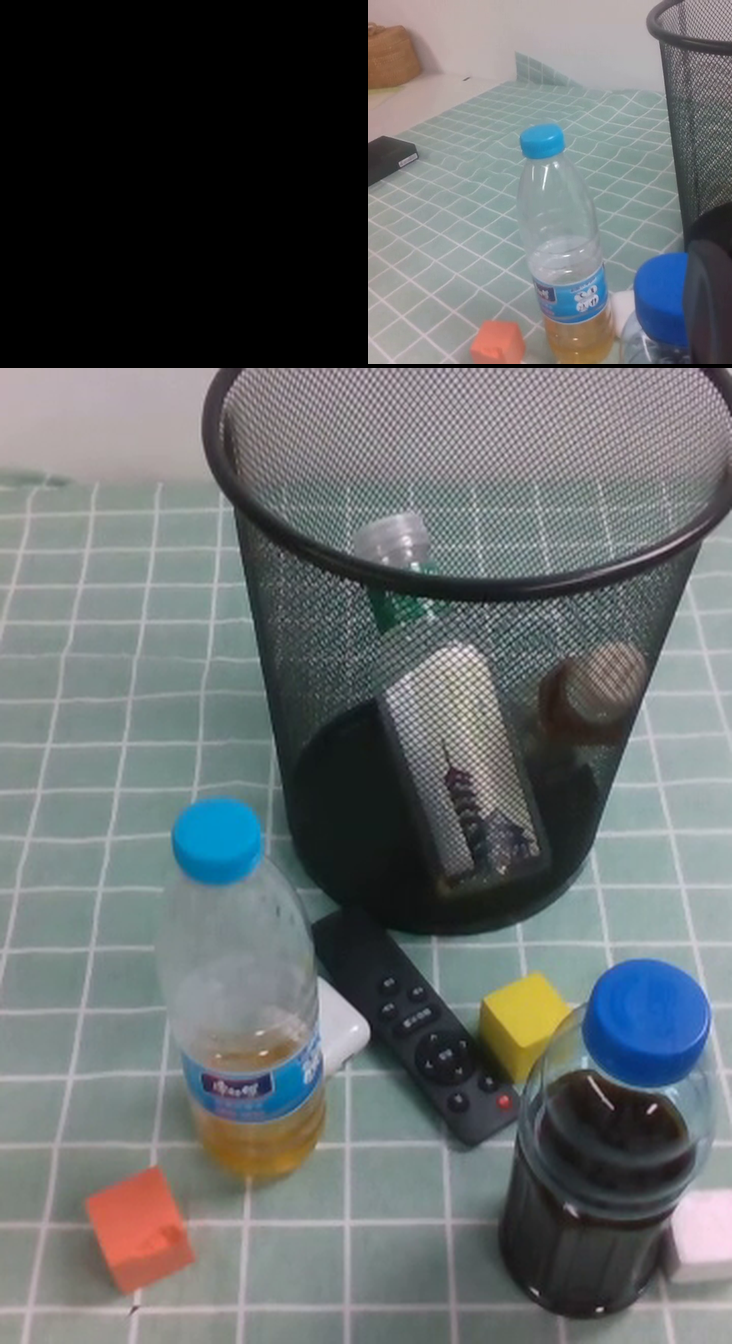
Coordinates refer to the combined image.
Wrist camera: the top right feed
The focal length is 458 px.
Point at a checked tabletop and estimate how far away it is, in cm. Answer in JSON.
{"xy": [461, 220], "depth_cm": 70.6}
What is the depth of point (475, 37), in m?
1.19
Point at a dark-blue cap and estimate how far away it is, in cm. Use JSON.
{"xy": [660, 301], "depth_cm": 20.8}
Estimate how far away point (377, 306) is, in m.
0.56
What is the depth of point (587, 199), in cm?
36.1
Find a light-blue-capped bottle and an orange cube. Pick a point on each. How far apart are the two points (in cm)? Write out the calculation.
Light-blue-capped bottle: at (564, 251), depth ~ 36.3 cm
Orange cube: at (498, 343), depth ~ 43.0 cm
Difference across the image ~ 11.1 cm
Depth difference = 43.0 - 36.3 = 6.7 cm
Distance = sqrt(difference across the image**2 + depth difference**2) = sqrt(11.1**2 + 6.7**2) = 13.0 cm
